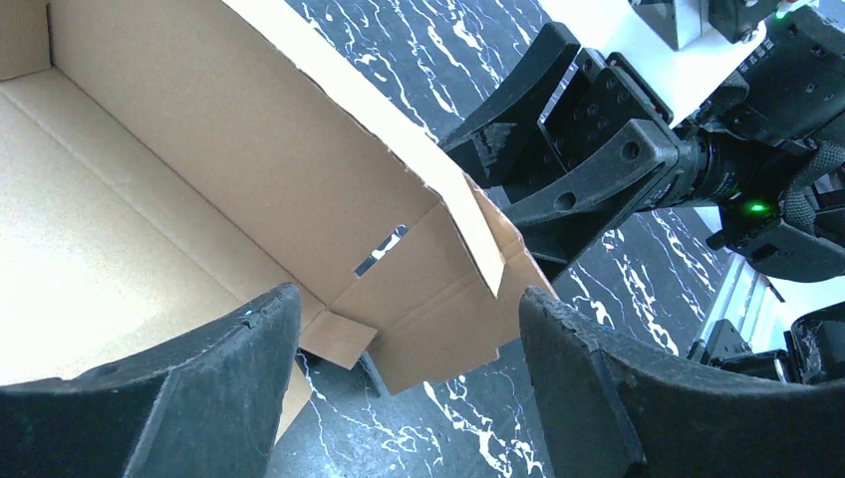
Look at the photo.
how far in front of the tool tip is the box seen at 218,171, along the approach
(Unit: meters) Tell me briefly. The axial distance from the jaws to the box seen at 218,171 is 0.087 meters.
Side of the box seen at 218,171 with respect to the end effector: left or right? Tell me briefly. Measured against the claw, the box seen at 218,171 lies left.
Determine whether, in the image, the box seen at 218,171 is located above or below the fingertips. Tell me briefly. The box seen at 218,171 appears above the fingertips in the image.
